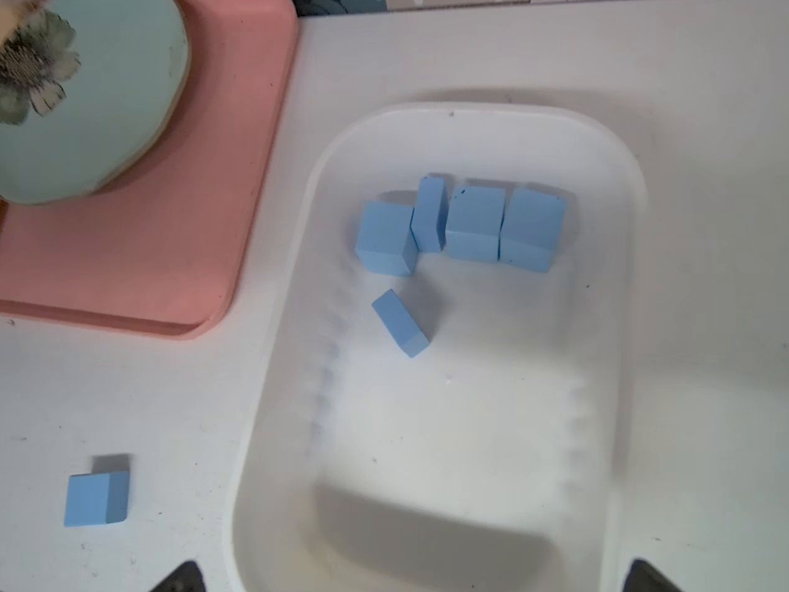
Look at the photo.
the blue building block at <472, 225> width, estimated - 3.0 centimeters
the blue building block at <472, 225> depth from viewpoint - 23.2 centimeters
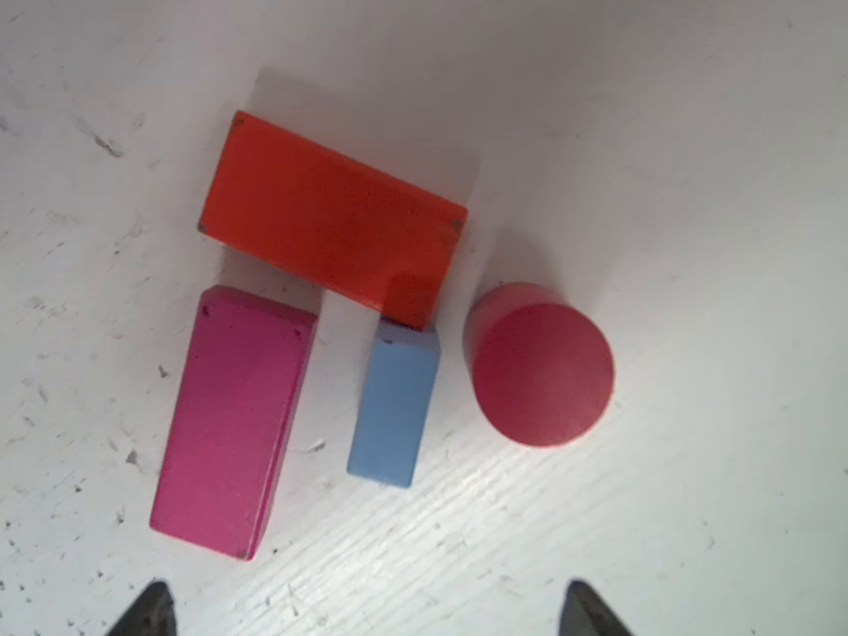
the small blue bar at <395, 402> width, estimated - 1.4 centimeters
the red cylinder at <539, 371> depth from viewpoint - 12.8 centimeters
